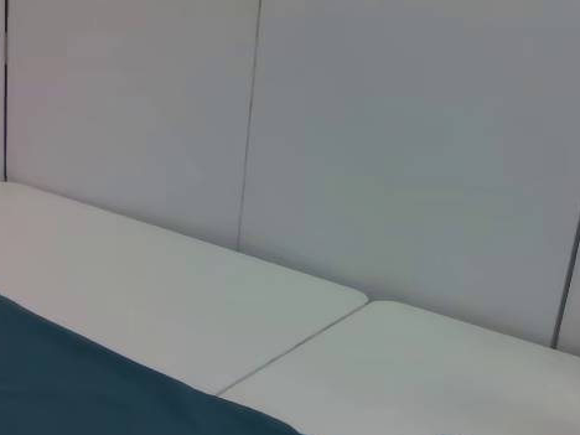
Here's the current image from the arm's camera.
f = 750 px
What's the z-distance of the point at [101, 108] from the camera? [cm] Answer: about 101.2 cm
distance camera the point at [40, 26]
[cm] Answer: about 103.5 cm
Work out how far the point at [518, 165] is from the camera's viewpoint. [cm] Answer: about 75.6 cm
At what distance from the camera does the point at [84, 193] appear? [cm] Answer: about 105.2 cm
Depth of the point at [58, 9] from the viewer? [cm] Answer: about 101.4 cm
In terms of distance from the camera, does the point at [139, 238] exceed the point at [138, 363]? Answer: yes
If you stretched a string from the point at [101, 108] straight to the point at [139, 238], how long would it be? [cm] Answer: about 19.8 cm
